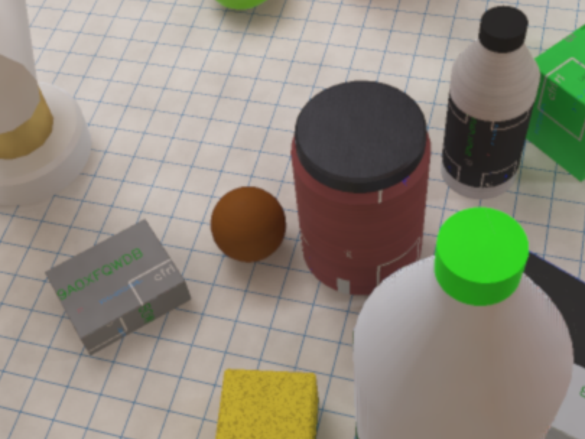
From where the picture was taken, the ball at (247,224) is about 61.9 cm away.
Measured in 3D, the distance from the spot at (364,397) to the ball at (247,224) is 27.7 cm.
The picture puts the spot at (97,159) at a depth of 73.0 cm.
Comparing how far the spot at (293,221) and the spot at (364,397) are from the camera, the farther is the spot at (293,221).
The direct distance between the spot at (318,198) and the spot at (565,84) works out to 21.7 cm.
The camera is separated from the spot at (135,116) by 75.4 cm.
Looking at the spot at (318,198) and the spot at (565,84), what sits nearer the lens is the spot at (318,198).
